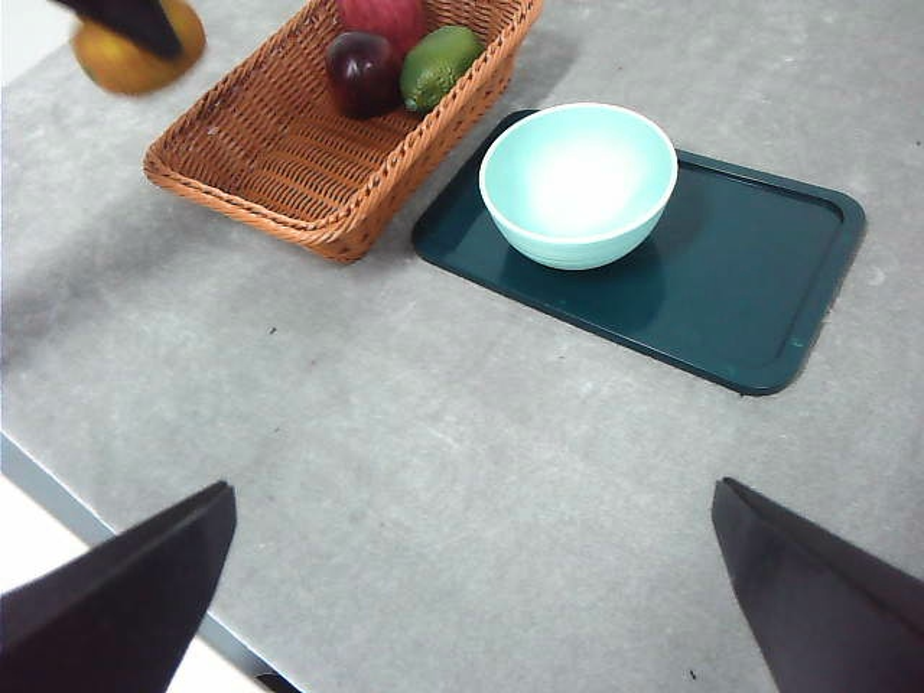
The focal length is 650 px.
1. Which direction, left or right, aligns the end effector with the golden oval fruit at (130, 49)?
left
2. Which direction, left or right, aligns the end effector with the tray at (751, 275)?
right
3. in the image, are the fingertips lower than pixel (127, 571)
no
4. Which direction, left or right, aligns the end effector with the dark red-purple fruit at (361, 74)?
left
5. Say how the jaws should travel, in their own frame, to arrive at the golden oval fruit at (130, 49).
left: 16 centimetres, up: 9 centimetres, forward: 23 centimetres
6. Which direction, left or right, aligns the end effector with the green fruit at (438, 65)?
left
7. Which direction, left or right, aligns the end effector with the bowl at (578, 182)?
right
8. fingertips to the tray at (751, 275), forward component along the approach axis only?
29 centimetres
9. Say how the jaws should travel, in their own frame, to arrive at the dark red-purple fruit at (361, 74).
left: 8 centimetres, up: 8 centimetres, forward: 43 centimetres
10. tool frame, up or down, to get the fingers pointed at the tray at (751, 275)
down
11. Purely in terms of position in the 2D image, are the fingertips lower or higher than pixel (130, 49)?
lower
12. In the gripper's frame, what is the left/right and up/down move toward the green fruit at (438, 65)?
left: 3 centimetres, up: 9 centimetres
